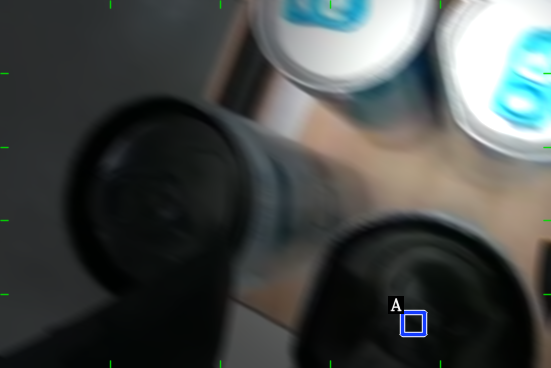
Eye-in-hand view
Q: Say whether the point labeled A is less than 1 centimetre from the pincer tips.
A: No
